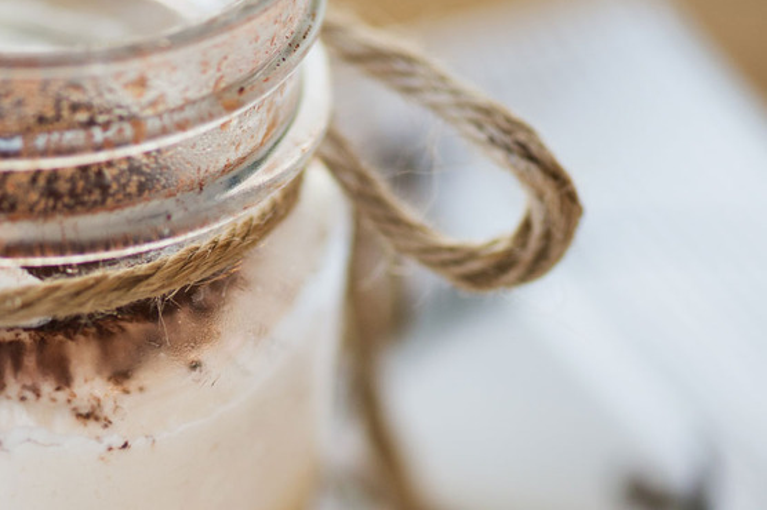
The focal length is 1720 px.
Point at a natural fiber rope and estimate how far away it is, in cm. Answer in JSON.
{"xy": [486, 135], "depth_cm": 17.2}
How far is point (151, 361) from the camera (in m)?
0.154
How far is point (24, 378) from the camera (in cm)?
14.9
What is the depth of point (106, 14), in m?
0.207
